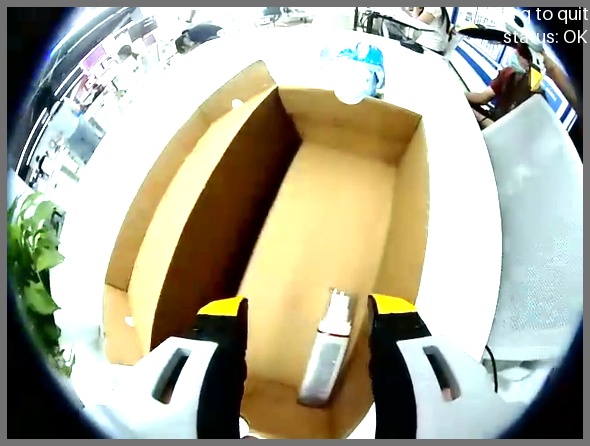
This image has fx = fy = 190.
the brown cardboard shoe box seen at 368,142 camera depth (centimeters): 20
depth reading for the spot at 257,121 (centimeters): 16
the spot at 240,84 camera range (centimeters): 18
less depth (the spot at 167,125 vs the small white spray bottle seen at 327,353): small white spray bottle seen at 327,353
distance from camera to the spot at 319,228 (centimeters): 20
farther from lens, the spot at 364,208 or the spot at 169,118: spot at 169,118
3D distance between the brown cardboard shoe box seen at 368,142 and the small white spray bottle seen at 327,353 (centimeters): 22
